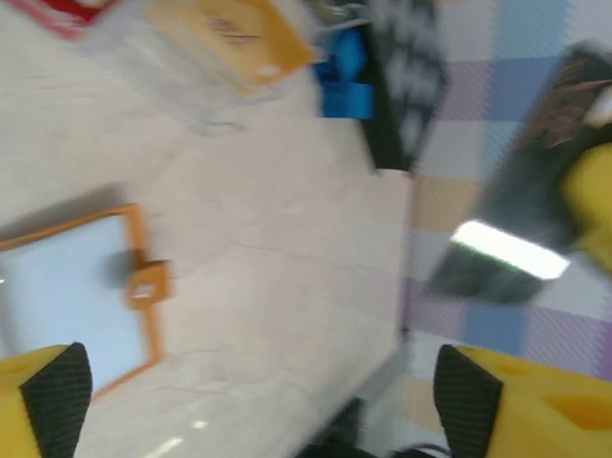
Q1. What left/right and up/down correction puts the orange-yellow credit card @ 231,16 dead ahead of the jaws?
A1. left by 1.4 cm; up by 5.9 cm

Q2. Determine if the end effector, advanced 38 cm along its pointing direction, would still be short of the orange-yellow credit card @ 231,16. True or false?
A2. false

